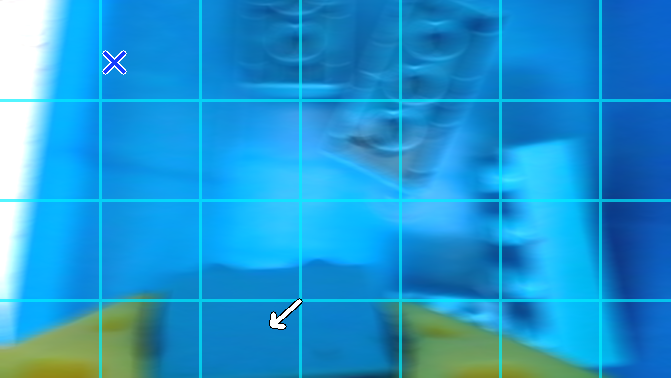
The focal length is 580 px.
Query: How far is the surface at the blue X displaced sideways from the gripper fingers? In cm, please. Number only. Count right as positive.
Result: -3.4
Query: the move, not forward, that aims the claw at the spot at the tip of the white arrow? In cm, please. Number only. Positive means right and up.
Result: -0.1, 1.5
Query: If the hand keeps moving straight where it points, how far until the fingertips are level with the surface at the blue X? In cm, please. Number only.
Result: 4.3
